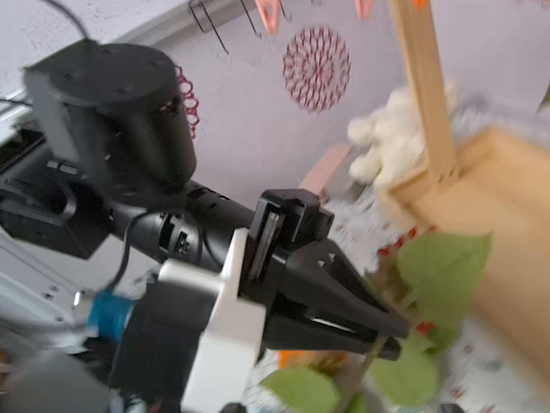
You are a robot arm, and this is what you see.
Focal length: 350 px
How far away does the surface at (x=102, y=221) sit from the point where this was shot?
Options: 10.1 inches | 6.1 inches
10.1 inches
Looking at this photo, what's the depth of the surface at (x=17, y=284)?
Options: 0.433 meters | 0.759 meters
0.433 meters
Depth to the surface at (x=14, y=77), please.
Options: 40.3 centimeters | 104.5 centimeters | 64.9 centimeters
64.9 centimeters
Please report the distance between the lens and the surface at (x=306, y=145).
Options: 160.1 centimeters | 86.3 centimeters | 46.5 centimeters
86.3 centimeters
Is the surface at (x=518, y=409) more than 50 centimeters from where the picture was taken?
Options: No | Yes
No
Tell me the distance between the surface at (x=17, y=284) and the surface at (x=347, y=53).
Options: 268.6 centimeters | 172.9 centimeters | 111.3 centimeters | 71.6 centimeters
71.6 centimeters
